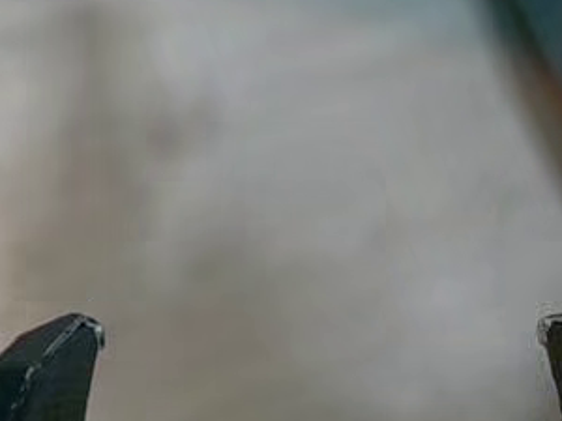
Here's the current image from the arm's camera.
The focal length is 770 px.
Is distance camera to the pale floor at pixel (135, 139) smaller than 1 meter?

yes

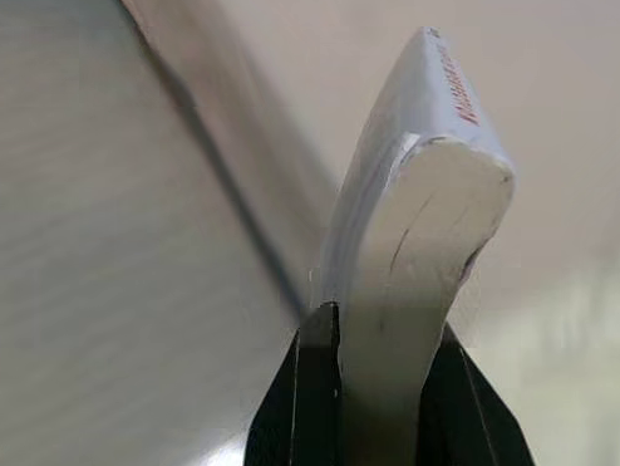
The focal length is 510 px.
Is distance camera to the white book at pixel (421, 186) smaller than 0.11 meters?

yes

